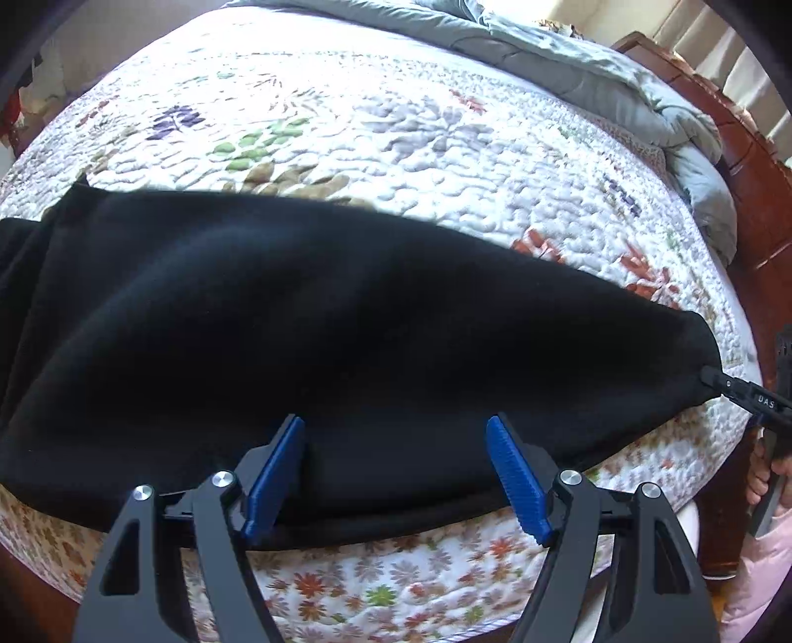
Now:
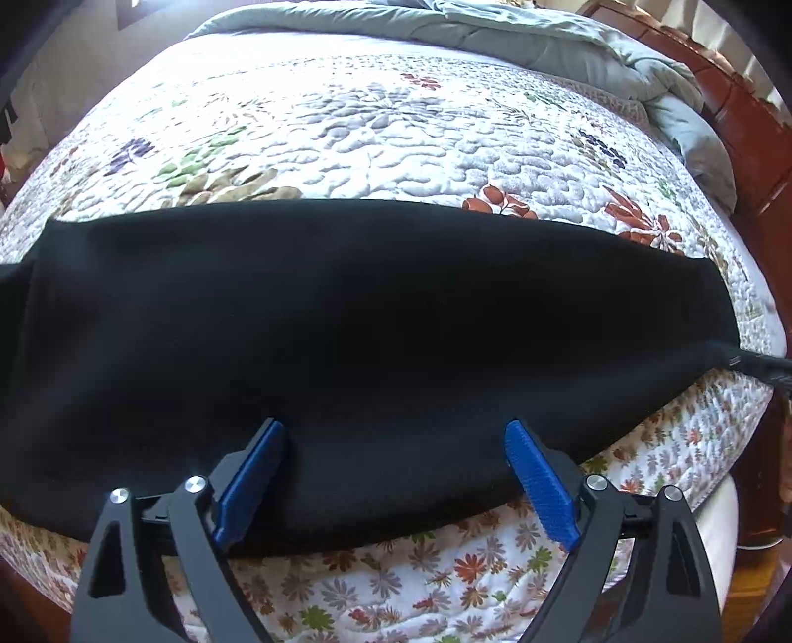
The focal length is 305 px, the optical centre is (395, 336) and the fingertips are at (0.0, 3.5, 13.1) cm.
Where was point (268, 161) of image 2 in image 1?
[337, 166]
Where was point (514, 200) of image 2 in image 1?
[551, 245]
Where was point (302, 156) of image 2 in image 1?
[372, 167]
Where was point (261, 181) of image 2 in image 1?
[333, 186]
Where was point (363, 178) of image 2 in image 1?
[429, 204]
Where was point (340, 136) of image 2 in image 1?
[405, 153]
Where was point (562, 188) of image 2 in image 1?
[588, 237]
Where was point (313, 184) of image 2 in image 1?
[386, 201]
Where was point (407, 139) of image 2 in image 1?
[464, 168]
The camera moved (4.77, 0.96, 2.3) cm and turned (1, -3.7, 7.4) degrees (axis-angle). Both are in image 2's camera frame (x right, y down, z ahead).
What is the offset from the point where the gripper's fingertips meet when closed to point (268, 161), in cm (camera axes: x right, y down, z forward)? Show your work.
In image 1: (337, 166)
Lens distortion: too large to triangulate
Depth by eye: about 18.4 cm
Right of the camera: about -9.5 cm
Down from the camera: about -12.9 cm
From the fingertips = (right, down, depth) - fingertips = (-9.5, -12.9, 18.4) - (0.0, 3.5, 13.1) = (-9.5, -16.4, 5.3) cm
Between the fingers? no
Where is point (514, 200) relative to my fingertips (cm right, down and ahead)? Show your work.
In image 1: (551, 245)
Lens distortion: too large to triangulate
Depth by eye: about 19.3 cm
Right of the camera: about 8.6 cm
Down from the camera: about -9.9 cm
From the fingertips = (right, down, depth) - fingertips = (8.6, -9.9, 19.3) - (0.0, 3.5, 13.1) = (8.6, -13.4, 6.2) cm
Between the fingers? no
